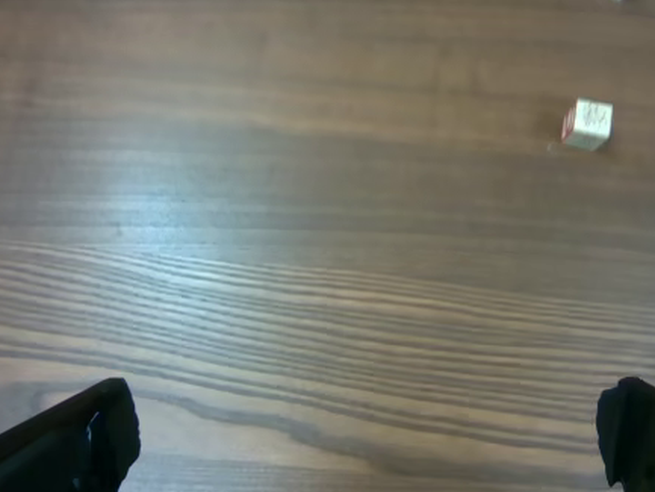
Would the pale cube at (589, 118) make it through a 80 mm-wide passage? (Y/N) Y
